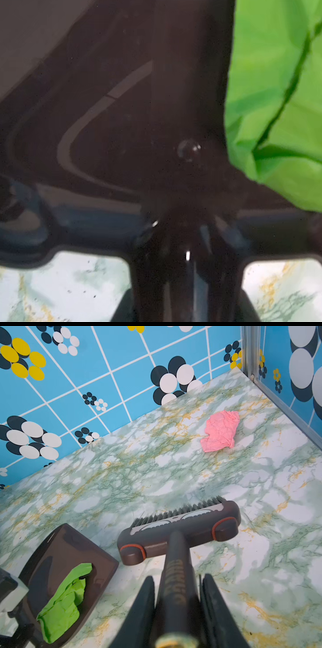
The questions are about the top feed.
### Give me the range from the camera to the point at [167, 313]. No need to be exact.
Somewhere near 8 cm.

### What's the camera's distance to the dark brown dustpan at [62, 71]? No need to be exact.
Somewhere near 7 cm.

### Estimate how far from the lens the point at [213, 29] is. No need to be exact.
The point at [213, 29] sits about 6 cm away.

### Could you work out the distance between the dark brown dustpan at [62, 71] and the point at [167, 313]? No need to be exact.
Roughly 6 cm in a straight line.

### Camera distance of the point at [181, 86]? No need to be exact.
Close to 7 cm.

